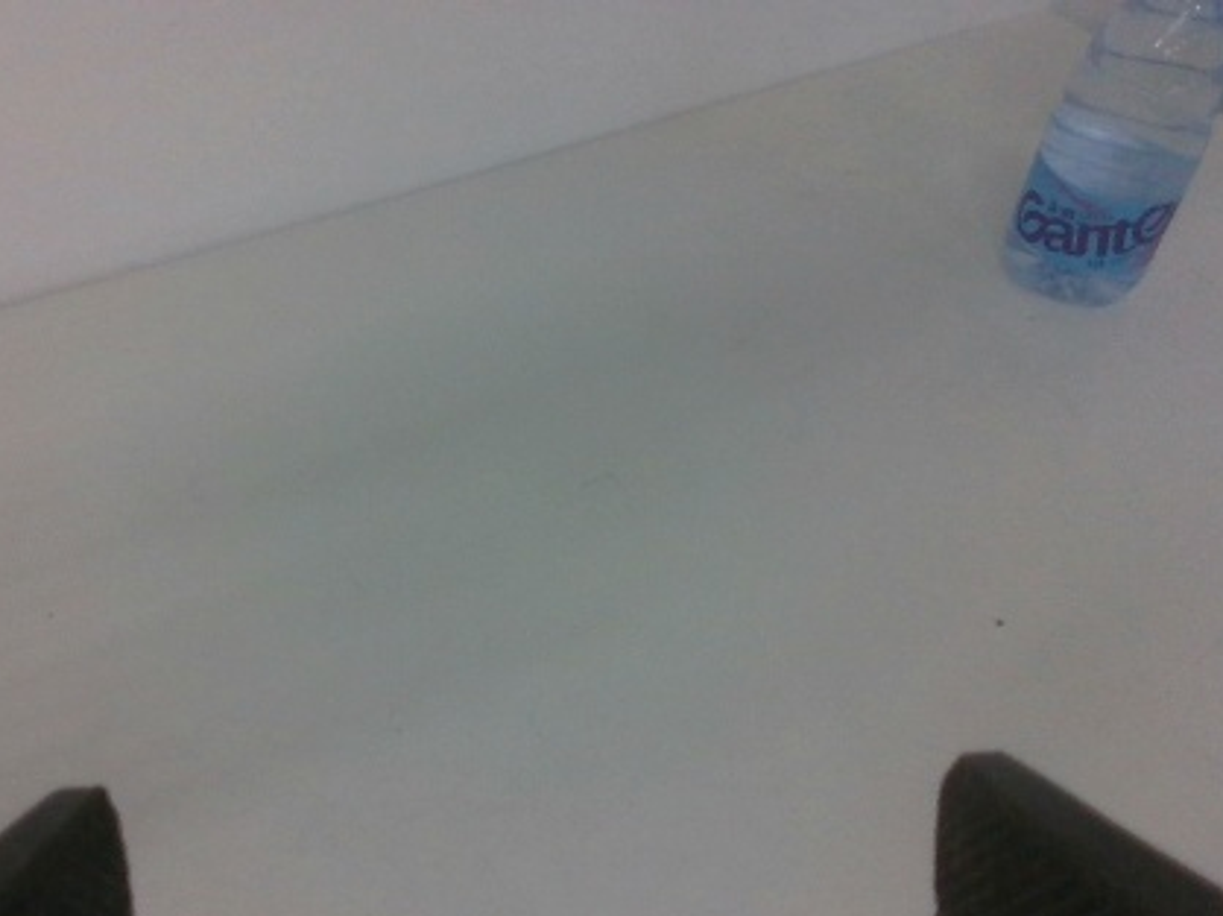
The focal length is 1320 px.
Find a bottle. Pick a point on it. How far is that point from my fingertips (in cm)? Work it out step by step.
Where the fingertips would meet: pixel (546, 872), depth ≈ 11.9 cm
Bottle: pixel (1107, 177), depth ≈ 56.3 cm
Forward = object depth - fingertip depth = 56.3 - 11.9 = 44.4 cm
Right of the fingertips ≈ 25.2 cm
Down from the fingertips ≈ -17.9 cm
Total distance = sqrt(forward^2 + right^2 + down^2) = sqrt(44.4^2 + 25.2^2 + (-17.9)^2) = 54.1 cm
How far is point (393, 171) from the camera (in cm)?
66.2
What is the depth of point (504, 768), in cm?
45.6
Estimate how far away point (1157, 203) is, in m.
0.57
